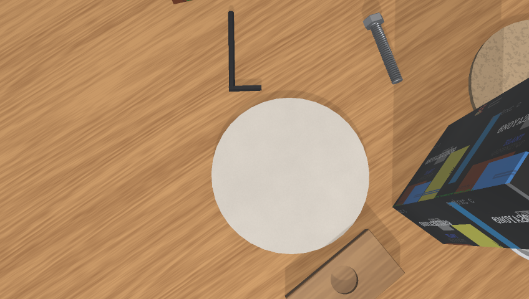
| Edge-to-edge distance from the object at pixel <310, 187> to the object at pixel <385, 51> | 4.1 cm |
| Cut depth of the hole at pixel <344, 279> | 0.5 cm |
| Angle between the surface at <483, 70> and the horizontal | 0 deg |
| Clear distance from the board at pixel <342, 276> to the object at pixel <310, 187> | 0.7 cm |
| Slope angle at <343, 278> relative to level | 0 deg |
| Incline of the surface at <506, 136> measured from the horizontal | 90 deg |
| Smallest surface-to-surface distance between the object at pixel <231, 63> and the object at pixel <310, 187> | 0.9 cm |
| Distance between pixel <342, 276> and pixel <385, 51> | 15.3 cm |
